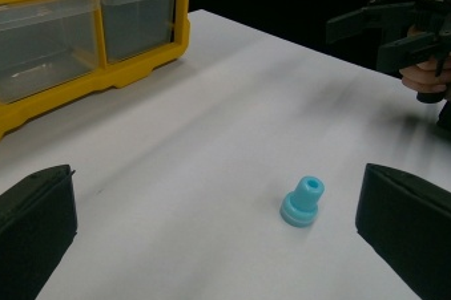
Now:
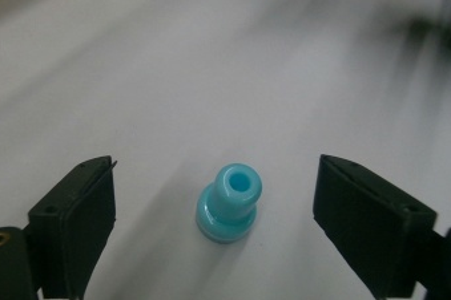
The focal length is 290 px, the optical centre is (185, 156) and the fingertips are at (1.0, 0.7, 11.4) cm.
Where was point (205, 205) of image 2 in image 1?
[289, 201]
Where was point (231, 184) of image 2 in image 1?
[309, 184]
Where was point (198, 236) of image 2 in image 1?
[283, 222]
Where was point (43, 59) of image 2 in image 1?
[176, 122]
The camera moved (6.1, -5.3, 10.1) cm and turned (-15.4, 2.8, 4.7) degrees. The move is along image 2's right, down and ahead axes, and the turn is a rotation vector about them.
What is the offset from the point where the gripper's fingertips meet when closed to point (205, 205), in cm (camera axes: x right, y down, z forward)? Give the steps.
Match in image 1: (289, 201)
Lens distortion: small
Corrected for the turn = (289, 201) rotated by (15.4, -2.8, -4.7) degrees = (273, 115)
Shift in y = 115 - 205 = -90 px
Pixels from centre = 115 - 156 = -41 px
Depth = (focal length × move down - pixels from centre × move ahead) / shift = (290 × (-5.3) - (-41) × 10.1) / (-90) = (-1537 - (-414.1)) / (-90) = -1122.9 / (-90) = 12.5 cm
Right of the camera = (x - centre x) × depth / focal length = (205 - 185) × 12.5 / 290 = 0.9 cm
Down from the camera = (y - centre y) × depth / focal length = (205 - 156) × 12.5 / 290 = 2.1 cm
From the fingertips = (right, down, depth) - fingertips = (0.9, 2.1, 12.5) - (1.0, 0.7, 11.4) = (-0.1, 1.4, 1.1) cm
Between the fingers? maybe
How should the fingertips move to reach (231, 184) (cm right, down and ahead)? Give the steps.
Match in image 1: (309, 184)
Lens distortion: small
Corrected for the turn = (309, 184) rotated by (15.4, -2.8, -4.7) degrees = (293, 96)
Shift in y = 96 - 184 = -88 px
Pixels from centre = 96 - 156 = -60 px
Depth = (focal length × move down - pixels from centre × move ahead) / shift = (290 × (-5.3) - (-60) × 10.1) / (-88) = (-1537 - (-606)) / (-88) = -931 / (-88) = 10.6 cm
Right of the camera = (x - centre x) × depth / focal length = (231 - 185) × 10.6 / 290 = 1.7 cm
Down from the camera = (y - centre y) × depth / focal length = (184 - 156) × 10.6 / 290 = 1.0 cm
From the fingertips = (right, down, depth) - fingertips = (1.7, 1.0, 10.6) - (1.0, 0.7, 11.4) = (0.7, 0.3, -0.8) cm
Between the fingers? yes
